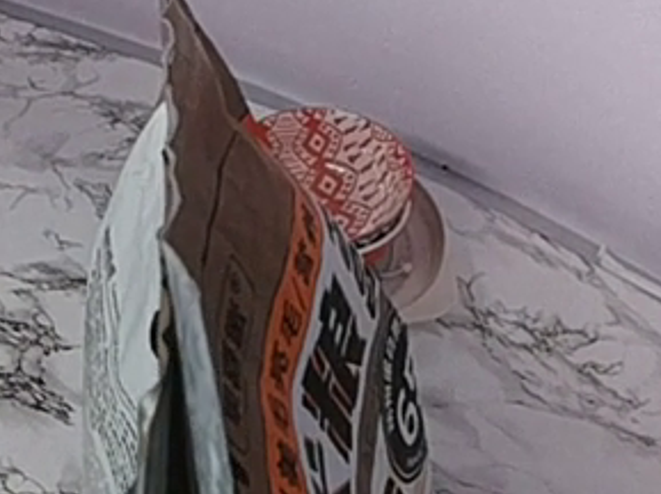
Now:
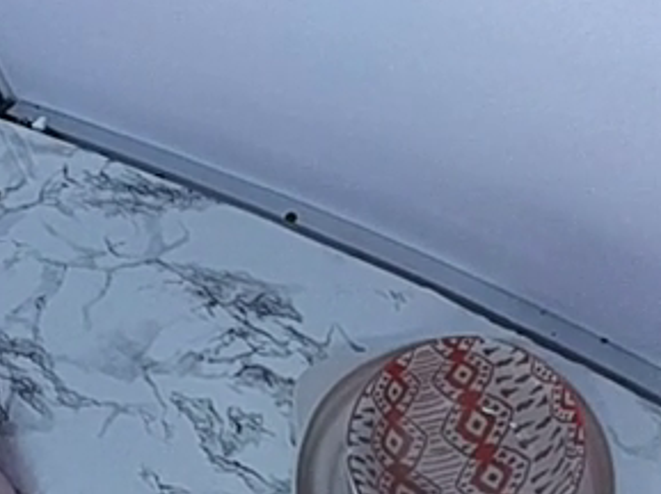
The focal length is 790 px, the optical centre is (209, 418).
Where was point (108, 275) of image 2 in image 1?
[28, 102]
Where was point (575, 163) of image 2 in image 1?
[417, 3]
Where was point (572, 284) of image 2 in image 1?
[417, 115]
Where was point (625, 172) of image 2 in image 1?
[456, 8]
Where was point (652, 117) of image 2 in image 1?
out of view
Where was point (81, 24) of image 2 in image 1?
out of view
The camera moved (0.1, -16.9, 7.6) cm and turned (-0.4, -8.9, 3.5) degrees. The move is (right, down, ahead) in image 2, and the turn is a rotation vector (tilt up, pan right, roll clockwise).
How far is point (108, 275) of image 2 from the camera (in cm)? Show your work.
Match in image 1: (28, 102)
Lens distortion: too large to triangulate
Estimated depth ≈ 59.3 cm
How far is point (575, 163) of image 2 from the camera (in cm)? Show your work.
Match in image 1: (417, 3)
Lens distortion: too large to triangulate
Estimated depth ≈ 39.3 cm
